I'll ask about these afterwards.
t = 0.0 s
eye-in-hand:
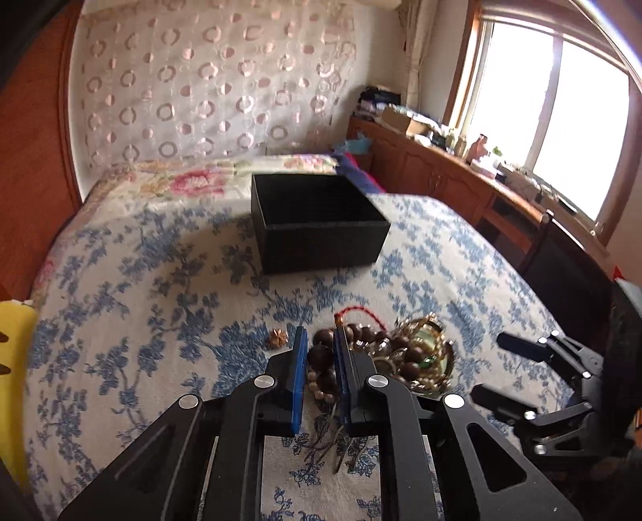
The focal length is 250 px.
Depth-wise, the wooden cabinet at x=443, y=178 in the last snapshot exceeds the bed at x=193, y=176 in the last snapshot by 11.6 inches.
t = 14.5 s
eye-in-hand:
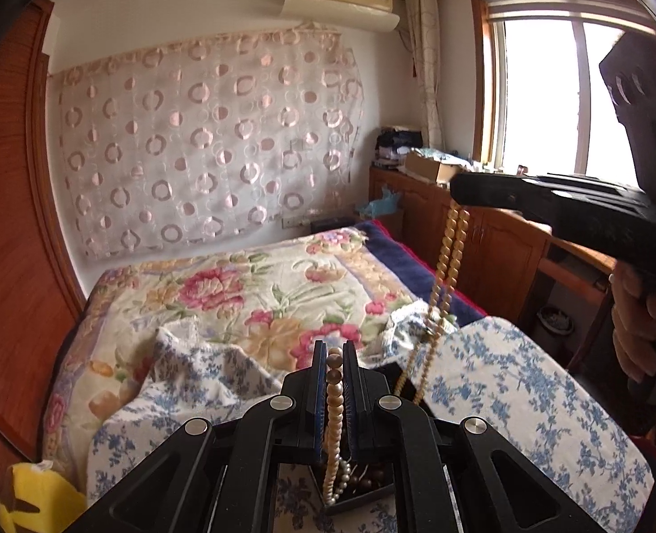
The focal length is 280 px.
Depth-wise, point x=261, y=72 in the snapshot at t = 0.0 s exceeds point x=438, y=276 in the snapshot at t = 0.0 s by 43.7 inches.
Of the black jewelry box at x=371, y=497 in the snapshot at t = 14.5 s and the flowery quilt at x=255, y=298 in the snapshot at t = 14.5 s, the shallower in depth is the black jewelry box.
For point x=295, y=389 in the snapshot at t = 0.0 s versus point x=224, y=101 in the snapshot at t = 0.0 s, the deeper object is point x=224, y=101 in the snapshot at t = 0.0 s.
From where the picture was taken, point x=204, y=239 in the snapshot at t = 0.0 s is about 10.4 inches away.
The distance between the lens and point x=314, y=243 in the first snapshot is 8.9 inches.
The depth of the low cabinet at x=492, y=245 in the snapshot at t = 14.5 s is 50.1 inches.
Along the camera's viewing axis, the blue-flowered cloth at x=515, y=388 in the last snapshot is 11.4 inches out.
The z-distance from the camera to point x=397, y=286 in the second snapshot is 40.9 inches.
